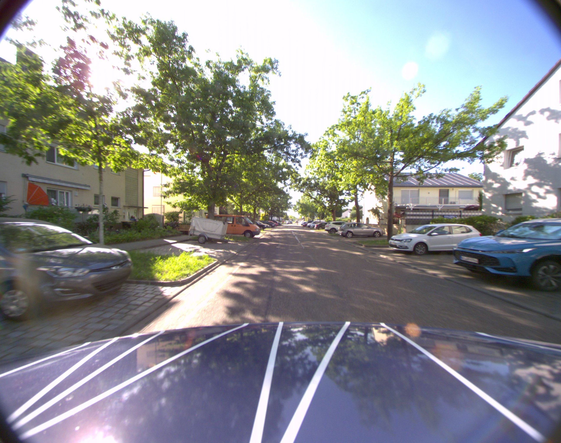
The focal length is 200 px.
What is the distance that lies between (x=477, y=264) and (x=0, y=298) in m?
9.70

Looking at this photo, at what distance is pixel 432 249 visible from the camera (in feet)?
29.6

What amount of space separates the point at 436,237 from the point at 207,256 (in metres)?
10.5

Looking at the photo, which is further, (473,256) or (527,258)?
(473,256)

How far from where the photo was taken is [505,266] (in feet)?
15.1

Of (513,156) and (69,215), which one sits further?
(513,156)

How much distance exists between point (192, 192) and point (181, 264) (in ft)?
27.0

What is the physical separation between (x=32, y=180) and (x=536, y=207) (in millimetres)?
27422

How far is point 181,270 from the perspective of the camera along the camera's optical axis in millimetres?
6021

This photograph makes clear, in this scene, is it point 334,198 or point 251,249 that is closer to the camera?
point 251,249

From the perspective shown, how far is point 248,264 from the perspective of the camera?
773cm

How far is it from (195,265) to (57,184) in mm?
12455

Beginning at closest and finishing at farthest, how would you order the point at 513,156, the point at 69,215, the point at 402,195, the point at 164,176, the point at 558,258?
the point at 558,258
the point at 164,176
the point at 69,215
the point at 513,156
the point at 402,195

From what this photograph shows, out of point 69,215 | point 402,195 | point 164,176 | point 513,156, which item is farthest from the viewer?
point 402,195

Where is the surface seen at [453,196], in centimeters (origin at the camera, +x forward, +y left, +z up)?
(2640, -2298, 360)

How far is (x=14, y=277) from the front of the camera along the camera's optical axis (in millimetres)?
2902

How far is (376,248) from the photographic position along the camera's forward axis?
11.8m

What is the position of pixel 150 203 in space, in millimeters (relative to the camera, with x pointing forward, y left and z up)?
(27050, 17961, 2745)

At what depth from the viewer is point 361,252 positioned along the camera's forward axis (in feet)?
37.4

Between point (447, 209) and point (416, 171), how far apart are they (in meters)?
17.0

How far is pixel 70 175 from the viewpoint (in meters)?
12.7

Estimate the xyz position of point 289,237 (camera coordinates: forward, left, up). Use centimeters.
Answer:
(1966, -78, -138)

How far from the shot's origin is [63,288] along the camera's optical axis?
3.17 metres
